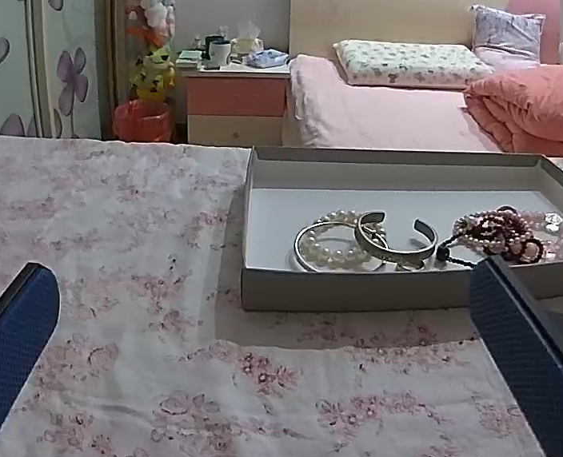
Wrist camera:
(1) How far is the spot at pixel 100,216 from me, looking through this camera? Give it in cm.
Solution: approximately 42.1 centimetres
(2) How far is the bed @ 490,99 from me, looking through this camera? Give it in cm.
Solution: approximately 153.8 centimetres
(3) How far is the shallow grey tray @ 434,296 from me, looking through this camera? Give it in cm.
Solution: approximately 32.6 centimetres
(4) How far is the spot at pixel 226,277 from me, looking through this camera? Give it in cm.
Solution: approximately 36.0 centimetres
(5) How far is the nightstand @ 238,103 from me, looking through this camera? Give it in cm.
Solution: approximately 211.0 centimetres
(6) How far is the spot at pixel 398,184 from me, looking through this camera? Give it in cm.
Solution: approximately 49.6 centimetres
